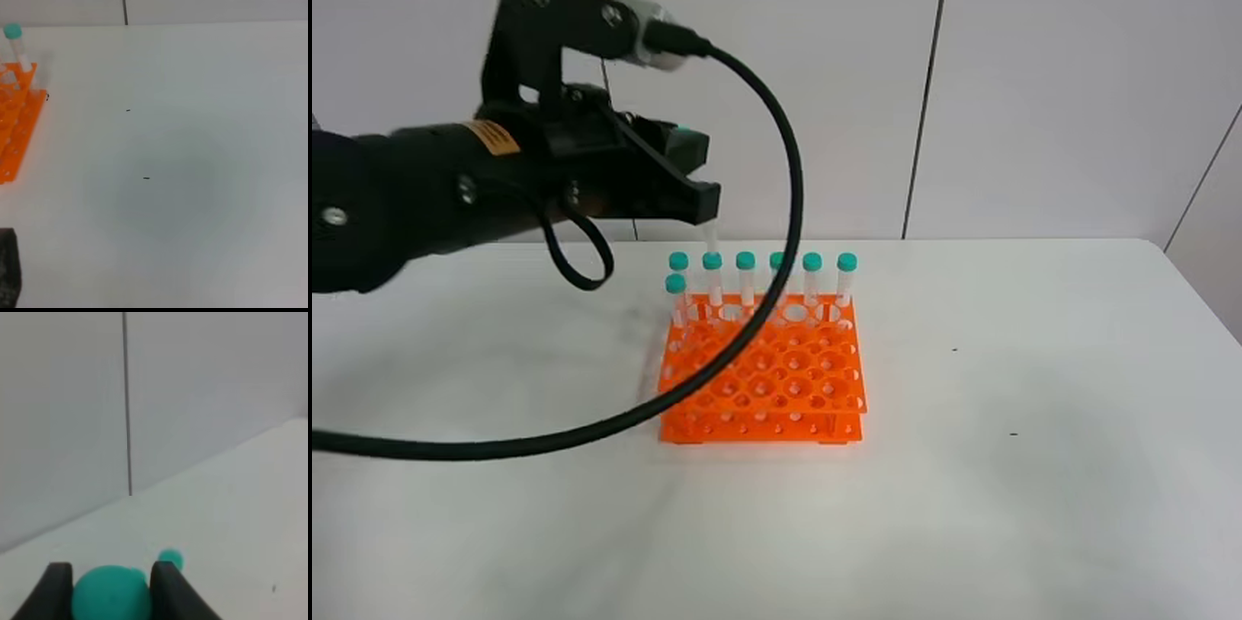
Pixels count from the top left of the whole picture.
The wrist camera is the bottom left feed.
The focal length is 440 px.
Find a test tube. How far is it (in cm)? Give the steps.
Location: (111, 604)
Edges: (72, 612), (151, 612)
Size in the image = 151 - 72 = 79 px
Physical size ≈ 1.8 cm
Depth = focal length · physical size / size in the image = 440 · 1.8 / 79 = 10.0 cm
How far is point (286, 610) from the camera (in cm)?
47.4
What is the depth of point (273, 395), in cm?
71.9
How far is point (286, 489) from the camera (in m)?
0.654
